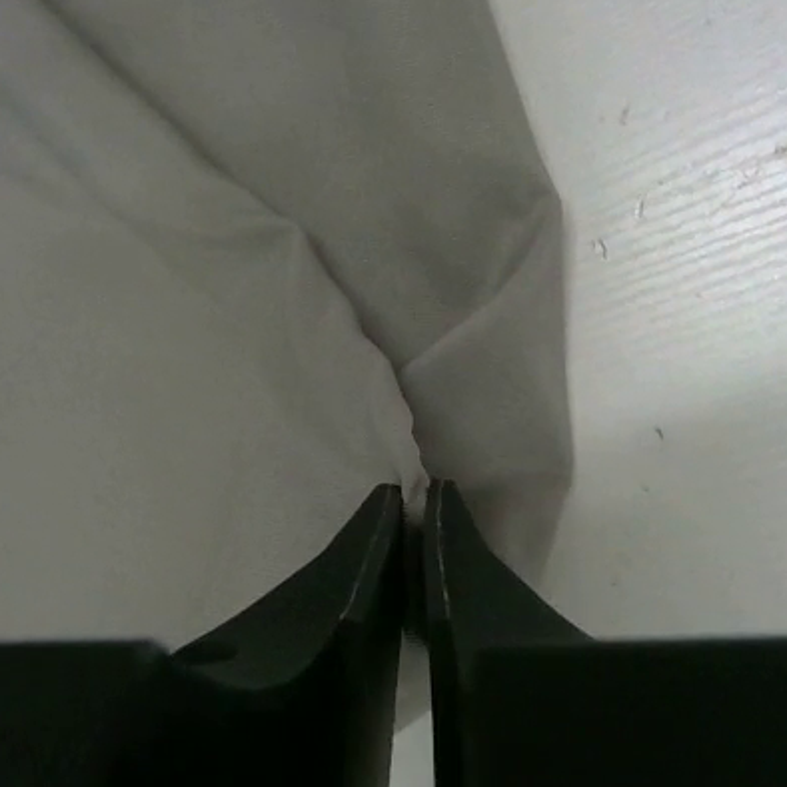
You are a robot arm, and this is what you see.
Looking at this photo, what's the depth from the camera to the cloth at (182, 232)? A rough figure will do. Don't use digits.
twenty-one centimetres
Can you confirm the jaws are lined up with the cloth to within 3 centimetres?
no
